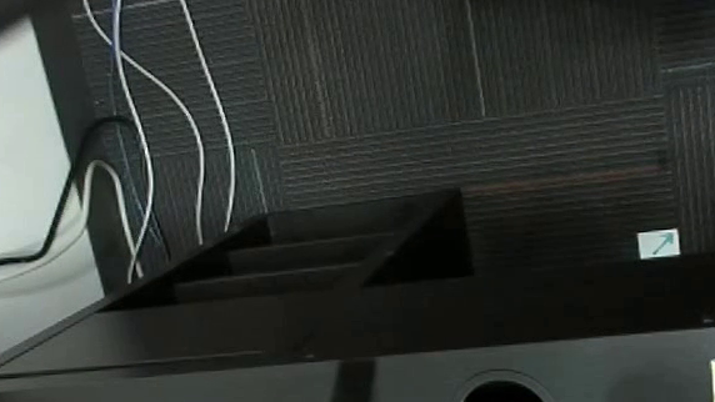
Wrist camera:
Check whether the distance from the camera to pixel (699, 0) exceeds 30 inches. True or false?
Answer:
True.
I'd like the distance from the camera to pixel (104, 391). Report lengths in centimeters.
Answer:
About 78.8 centimeters.
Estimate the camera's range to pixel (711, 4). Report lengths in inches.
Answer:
About 50.9 inches.
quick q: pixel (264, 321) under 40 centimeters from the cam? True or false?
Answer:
False.
